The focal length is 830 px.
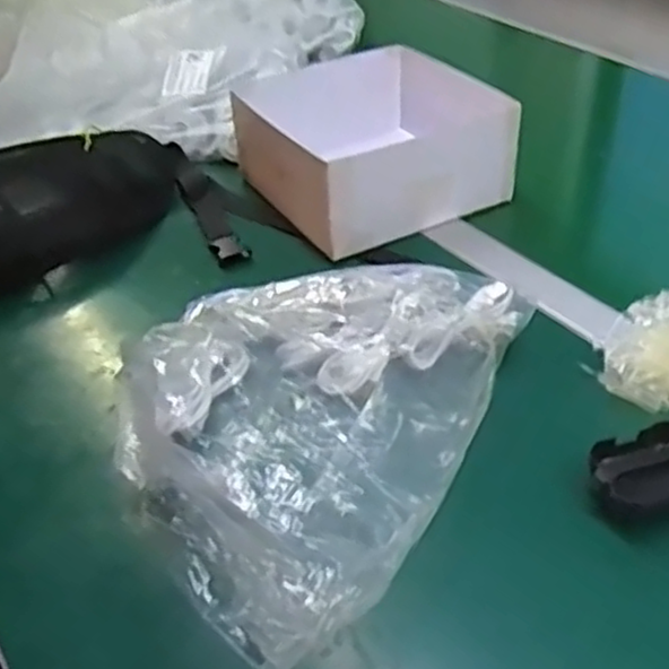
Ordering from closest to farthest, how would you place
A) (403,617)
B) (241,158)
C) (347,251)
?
(403,617), (347,251), (241,158)

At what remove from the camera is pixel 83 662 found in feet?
1.489

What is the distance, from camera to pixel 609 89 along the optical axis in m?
2.332

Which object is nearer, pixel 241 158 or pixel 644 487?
pixel 644 487

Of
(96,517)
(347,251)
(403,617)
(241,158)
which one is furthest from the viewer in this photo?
(241,158)

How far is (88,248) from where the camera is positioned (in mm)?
788

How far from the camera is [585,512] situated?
0.495m

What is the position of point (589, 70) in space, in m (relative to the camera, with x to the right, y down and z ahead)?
(0.709, -0.732, 2.312)

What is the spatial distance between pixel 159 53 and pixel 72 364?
44.8 cm

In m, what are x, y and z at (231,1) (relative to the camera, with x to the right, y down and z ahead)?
(-0.132, -0.426, 1.078)

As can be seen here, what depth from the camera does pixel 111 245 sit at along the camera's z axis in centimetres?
80.4

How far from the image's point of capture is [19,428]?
601 mm

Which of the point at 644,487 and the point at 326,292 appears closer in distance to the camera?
the point at 644,487

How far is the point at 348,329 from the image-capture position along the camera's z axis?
557 mm

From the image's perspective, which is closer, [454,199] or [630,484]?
[630,484]

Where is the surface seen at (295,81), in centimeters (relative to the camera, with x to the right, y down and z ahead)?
(-3.9, -25.3, 83.9)

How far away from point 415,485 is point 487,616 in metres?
0.090

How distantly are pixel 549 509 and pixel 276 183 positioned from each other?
435mm

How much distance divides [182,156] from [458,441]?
0.493 meters

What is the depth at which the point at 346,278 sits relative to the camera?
56.3cm

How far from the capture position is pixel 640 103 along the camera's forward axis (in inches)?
91.49

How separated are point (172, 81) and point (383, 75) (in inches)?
8.96

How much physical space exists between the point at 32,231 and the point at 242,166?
212mm
